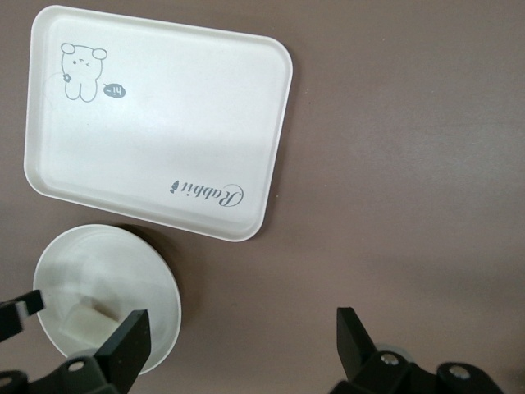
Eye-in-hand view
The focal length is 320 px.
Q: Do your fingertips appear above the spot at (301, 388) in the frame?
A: yes
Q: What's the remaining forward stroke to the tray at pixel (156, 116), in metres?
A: approx. 0.217m
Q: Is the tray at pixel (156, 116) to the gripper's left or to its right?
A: left
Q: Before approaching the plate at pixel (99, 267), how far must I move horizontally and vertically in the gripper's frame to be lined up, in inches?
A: 7.8in left and 2.2in down
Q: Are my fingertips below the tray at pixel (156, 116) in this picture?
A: yes
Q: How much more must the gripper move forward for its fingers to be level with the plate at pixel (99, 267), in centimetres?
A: approx. 23.8cm
